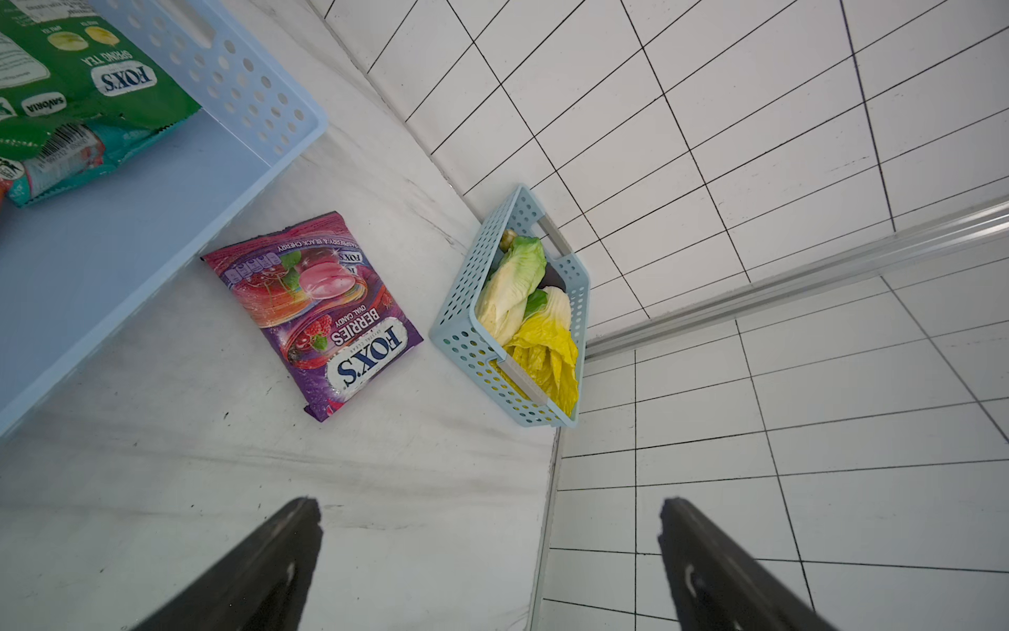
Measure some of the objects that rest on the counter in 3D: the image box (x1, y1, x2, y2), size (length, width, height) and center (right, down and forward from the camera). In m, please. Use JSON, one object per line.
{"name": "purple candy bag", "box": [202, 212, 423, 421], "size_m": [0.149, 0.122, 0.027], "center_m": [-0.165, -0.008, 0.320]}

